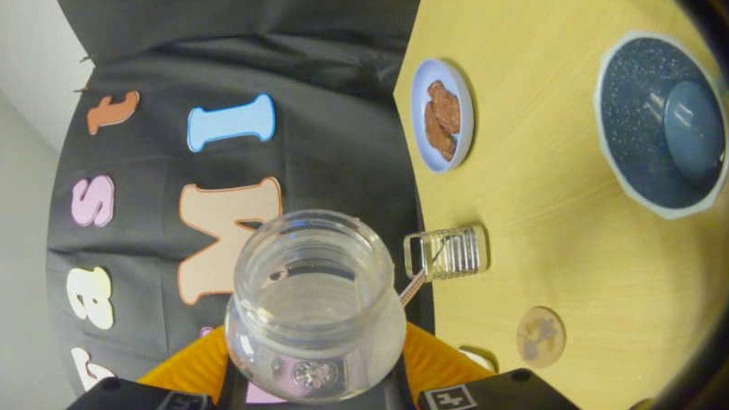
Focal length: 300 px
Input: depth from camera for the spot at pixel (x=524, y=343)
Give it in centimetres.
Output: 27.4 centimetres
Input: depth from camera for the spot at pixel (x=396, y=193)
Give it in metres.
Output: 0.791 metres
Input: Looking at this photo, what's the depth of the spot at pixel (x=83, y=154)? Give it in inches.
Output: 33.2 inches
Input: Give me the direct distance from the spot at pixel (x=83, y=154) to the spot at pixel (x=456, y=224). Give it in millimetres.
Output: 1414 millimetres
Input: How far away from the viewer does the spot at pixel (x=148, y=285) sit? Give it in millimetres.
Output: 680 millimetres
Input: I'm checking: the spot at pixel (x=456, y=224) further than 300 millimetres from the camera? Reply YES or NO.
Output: YES
